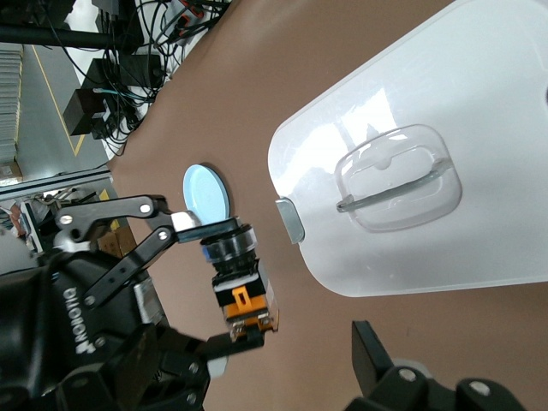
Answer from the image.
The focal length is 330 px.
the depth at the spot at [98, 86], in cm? 102.4 centimetres.
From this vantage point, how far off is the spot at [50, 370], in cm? 17.1 centimetres, roughly.
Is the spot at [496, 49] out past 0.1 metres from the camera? Yes
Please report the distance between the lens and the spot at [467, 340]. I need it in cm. Somewhere near 48.3 centimetres.
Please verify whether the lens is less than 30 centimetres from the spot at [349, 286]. No
